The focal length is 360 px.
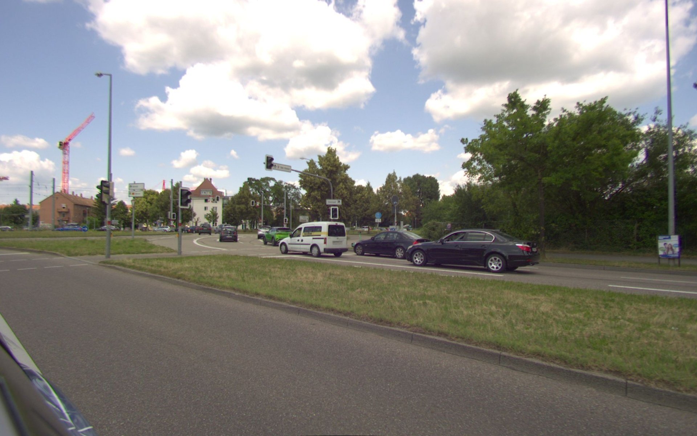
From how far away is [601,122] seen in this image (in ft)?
49.8

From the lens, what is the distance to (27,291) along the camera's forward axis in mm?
8057

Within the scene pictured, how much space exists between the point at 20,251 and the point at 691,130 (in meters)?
35.8

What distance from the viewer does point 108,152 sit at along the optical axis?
20.1 meters

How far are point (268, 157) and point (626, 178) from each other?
65.3ft

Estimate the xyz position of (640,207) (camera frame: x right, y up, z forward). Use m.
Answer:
(15.48, 0.47, 18.87)

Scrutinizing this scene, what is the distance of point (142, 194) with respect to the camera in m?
30.9

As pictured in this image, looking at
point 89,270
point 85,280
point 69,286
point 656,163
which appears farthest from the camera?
point 656,163

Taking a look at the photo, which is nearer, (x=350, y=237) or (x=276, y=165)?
(x=350, y=237)

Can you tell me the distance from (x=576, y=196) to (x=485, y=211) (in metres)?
6.09

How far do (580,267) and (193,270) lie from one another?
14773 millimetres

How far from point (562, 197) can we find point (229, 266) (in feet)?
67.6

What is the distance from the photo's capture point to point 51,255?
17111mm

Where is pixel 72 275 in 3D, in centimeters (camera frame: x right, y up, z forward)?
(-781, -165, 1046)

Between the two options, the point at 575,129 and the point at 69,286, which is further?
the point at 575,129

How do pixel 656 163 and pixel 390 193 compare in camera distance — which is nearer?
pixel 656 163

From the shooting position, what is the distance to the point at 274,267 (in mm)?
11060

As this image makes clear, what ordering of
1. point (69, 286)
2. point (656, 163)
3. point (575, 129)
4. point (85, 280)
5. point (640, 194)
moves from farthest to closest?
point (656, 163), point (640, 194), point (575, 129), point (85, 280), point (69, 286)

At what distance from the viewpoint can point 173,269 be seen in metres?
10.1

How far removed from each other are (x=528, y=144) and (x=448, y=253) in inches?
295

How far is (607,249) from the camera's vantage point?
1963 cm

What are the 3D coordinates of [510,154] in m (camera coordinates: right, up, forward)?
(8.27, 2.97, 17.88)

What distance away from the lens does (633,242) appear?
19.2 m
